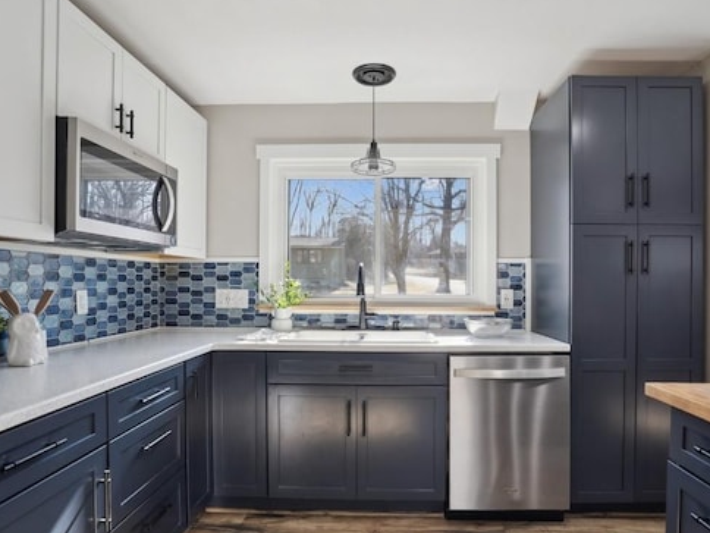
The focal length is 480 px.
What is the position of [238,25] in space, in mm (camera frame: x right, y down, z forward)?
(-515, -1073, 2229)

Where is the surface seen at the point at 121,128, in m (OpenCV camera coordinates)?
(-0.99, -0.58, 2.13)

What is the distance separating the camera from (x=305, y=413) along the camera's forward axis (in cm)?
244

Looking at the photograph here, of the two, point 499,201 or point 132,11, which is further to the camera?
point 499,201

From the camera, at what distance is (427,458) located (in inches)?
93.8

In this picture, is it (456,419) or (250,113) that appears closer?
(456,419)

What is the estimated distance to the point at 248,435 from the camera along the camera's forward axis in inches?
97.3

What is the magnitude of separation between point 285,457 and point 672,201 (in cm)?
236

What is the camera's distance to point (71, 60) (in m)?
1.85

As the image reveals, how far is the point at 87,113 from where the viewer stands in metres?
1.93

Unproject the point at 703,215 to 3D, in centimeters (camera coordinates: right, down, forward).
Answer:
(178, -26, 236)

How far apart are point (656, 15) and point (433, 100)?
128 cm

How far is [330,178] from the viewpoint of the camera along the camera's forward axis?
324cm

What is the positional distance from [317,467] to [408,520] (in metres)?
0.53

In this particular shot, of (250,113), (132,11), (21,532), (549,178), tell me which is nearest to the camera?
(21,532)

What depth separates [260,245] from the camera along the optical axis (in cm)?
318

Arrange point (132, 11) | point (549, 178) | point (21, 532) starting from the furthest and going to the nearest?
1. point (549, 178)
2. point (132, 11)
3. point (21, 532)

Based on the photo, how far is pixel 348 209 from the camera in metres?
3.25

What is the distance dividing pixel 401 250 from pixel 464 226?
0.45m

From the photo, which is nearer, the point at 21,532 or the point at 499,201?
the point at 21,532

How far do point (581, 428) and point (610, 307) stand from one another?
63 centimetres

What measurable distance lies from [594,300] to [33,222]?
94.7 inches

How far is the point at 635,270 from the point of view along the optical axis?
7.78 ft
